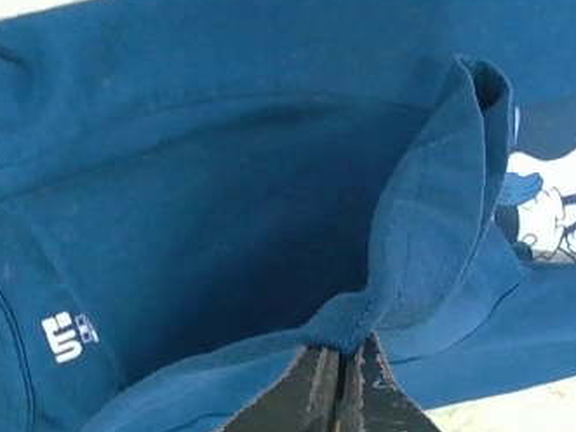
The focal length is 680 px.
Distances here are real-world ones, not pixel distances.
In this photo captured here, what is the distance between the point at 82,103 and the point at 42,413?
0.145 m

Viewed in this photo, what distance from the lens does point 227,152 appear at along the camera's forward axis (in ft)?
0.973

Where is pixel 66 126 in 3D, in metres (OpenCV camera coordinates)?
(-0.082, -0.033, 0.270)

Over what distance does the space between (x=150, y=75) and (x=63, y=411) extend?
15.9cm

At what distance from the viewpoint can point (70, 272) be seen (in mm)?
302

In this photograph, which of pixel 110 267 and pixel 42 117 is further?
pixel 110 267

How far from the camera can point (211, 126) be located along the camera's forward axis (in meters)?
0.287

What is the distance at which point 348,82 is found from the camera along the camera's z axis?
30.1 centimetres

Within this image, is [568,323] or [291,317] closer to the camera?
[291,317]

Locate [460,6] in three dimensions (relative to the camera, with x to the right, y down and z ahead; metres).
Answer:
(0.077, -0.094, 0.303)

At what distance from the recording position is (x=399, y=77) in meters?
0.306

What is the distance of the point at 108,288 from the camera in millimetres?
307

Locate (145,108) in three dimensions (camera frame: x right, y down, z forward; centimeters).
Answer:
(-5.4, -4.1, 27.6)

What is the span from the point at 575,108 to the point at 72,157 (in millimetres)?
238

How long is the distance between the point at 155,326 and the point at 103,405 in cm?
4.6

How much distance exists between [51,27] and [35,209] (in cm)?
7.2

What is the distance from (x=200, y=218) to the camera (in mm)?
306

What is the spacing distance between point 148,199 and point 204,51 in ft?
0.217

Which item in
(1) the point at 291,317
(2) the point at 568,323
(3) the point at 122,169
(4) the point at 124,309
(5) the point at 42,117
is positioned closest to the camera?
(5) the point at 42,117

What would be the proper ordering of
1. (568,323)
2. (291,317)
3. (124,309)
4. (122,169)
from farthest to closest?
(568,323), (291,317), (124,309), (122,169)

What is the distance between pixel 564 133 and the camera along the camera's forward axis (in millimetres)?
338

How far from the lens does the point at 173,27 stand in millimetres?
277
